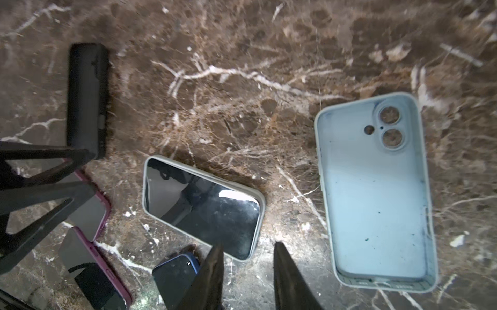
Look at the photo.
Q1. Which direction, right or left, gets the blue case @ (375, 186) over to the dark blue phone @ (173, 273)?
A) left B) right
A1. A) left

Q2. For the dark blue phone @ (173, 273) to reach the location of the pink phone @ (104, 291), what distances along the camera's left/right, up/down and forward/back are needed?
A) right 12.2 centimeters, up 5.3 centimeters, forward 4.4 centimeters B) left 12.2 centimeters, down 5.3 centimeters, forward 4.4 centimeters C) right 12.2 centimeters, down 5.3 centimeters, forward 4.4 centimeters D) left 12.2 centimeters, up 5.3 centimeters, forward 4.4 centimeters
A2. B) left 12.2 centimeters, down 5.3 centimeters, forward 4.4 centimeters

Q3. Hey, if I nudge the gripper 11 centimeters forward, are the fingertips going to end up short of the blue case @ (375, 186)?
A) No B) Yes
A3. A) No

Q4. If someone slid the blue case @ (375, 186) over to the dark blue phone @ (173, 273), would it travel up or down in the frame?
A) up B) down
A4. B) down

